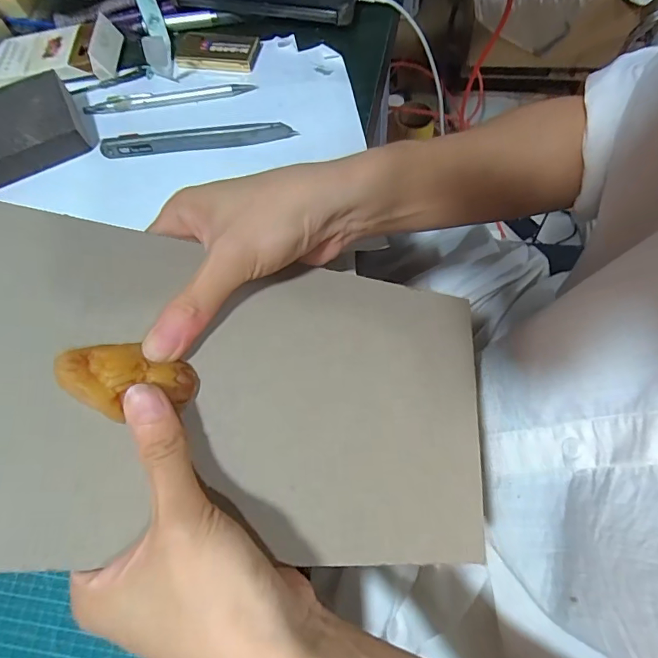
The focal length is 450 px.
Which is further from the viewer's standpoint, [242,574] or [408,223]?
[408,223]

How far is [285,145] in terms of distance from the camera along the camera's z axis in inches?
13.27

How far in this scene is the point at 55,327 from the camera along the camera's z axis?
200 mm

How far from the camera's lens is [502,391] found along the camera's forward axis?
1.003ft

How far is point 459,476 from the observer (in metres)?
0.248

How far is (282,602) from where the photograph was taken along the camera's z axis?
0.177m

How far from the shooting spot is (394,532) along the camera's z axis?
0.747 feet

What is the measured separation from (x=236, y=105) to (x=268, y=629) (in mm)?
350

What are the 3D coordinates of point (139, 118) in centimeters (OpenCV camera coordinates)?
(-15.9, -17.8, 36.5)

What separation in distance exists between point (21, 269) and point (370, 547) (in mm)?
205

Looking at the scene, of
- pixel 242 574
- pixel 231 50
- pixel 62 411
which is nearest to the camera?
pixel 242 574

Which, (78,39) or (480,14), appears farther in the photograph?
(480,14)

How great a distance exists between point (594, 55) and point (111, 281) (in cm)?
126.0

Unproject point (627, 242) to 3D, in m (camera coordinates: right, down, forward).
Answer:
(0.182, -0.054, 0.268)

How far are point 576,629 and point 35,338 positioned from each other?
309 mm

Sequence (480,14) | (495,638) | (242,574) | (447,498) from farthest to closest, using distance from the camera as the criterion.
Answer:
(480,14)
(495,638)
(447,498)
(242,574)

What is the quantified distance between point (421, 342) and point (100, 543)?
0.177m

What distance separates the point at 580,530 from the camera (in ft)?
0.831

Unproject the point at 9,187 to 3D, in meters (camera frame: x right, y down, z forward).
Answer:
(-0.242, -0.108, 0.335)

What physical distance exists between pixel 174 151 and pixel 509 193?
0.245 m

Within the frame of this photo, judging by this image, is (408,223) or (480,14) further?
(480,14)

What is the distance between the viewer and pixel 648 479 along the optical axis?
9.26 inches

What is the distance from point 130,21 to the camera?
391 millimetres
